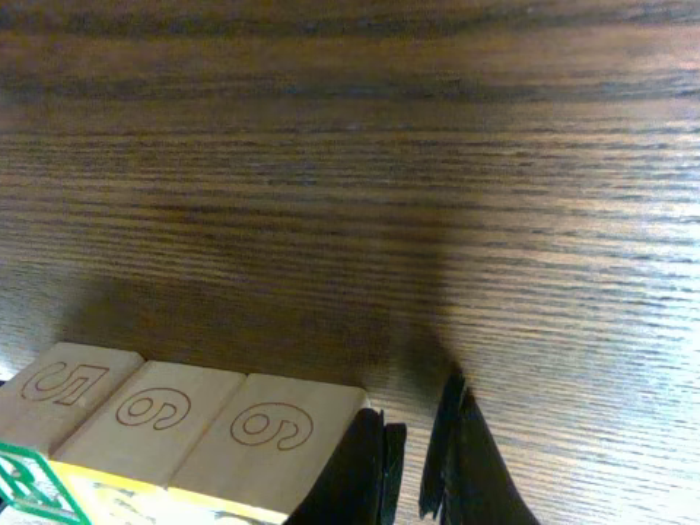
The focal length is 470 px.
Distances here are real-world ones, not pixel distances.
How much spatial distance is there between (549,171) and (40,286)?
12.5 centimetres

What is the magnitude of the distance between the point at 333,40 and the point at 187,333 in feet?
0.25

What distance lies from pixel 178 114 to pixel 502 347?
0.07m

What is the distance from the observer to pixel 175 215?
0.316 feet

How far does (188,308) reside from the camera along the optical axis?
0.11 meters

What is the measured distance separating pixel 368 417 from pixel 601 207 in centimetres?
5.2

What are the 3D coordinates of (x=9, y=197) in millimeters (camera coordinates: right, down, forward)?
(-77, -15, 112)

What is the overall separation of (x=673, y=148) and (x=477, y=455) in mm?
50

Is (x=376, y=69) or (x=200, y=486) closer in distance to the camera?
(x=376, y=69)

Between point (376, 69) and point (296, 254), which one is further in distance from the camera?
point (296, 254)

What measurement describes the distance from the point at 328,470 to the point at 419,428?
0.04m

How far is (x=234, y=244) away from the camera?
0.10m

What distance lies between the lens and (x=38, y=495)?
115mm

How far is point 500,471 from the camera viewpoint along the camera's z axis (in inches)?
2.50

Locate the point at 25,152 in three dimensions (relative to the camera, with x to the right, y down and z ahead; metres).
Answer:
(-0.067, -0.023, 0.103)

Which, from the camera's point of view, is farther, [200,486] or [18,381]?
[18,381]

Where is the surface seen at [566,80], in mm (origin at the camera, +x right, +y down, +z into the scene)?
(28, -24, 60)

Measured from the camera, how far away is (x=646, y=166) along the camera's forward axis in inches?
2.40

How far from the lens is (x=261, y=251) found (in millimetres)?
93

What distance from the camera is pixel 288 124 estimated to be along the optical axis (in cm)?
7.7

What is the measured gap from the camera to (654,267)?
0.07 meters

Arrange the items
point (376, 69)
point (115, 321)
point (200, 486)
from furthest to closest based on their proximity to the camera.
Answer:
point (115, 321) → point (200, 486) → point (376, 69)

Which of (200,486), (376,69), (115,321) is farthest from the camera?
(115,321)
